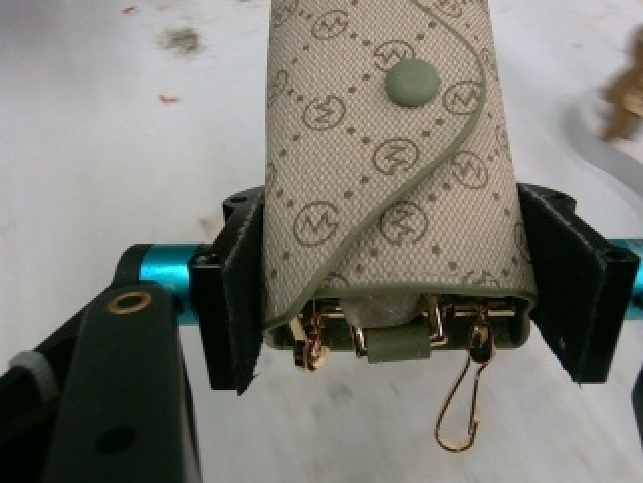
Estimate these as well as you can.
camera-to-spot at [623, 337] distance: 17.2 centimeters
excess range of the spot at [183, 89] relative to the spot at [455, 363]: 9.0 centimeters
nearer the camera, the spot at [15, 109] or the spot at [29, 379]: the spot at [29, 379]
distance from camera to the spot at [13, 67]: 26.9 centimeters
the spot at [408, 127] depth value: 9.0 centimeters
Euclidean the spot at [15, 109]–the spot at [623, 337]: 32.1 centimeters
